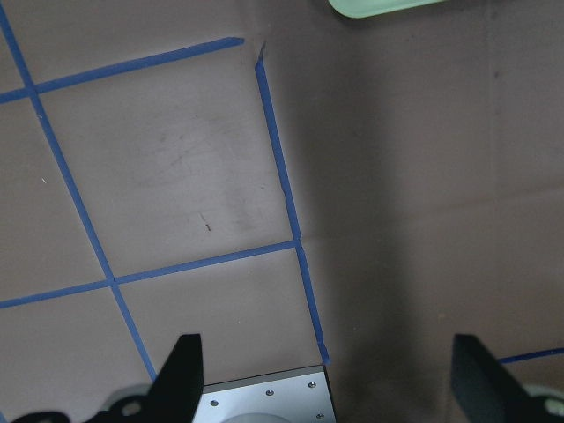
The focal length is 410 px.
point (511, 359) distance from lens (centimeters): 57.9
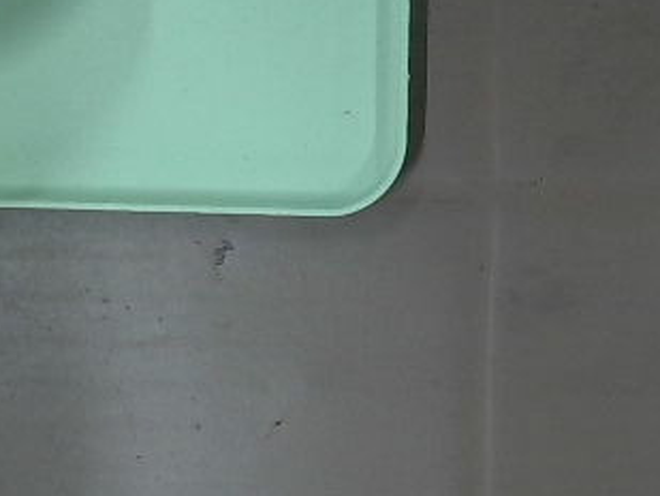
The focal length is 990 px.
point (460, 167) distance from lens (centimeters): 43.5
